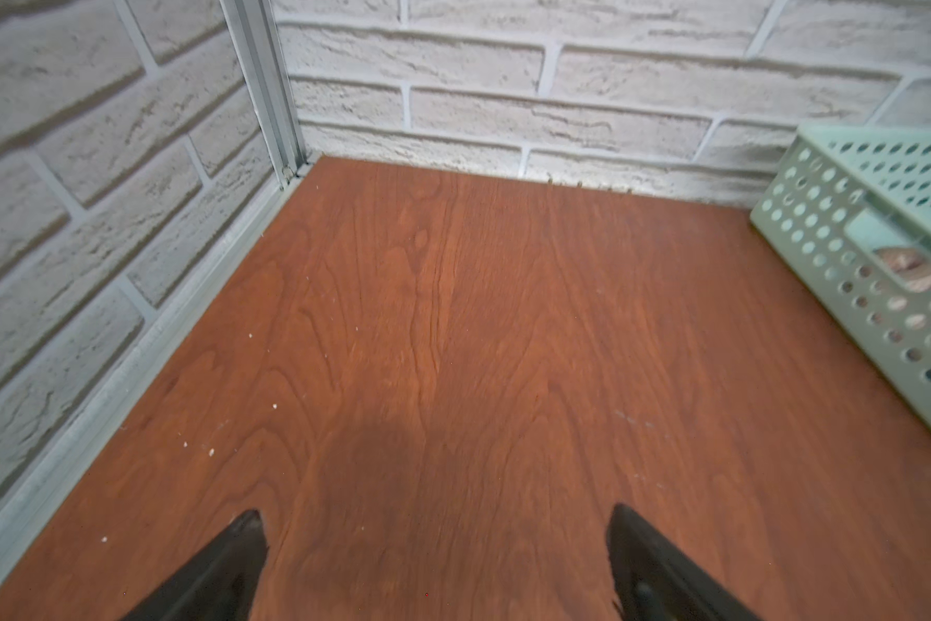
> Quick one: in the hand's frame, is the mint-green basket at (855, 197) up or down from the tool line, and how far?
Up 1.7 inches.
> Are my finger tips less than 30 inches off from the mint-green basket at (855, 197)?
Yes.
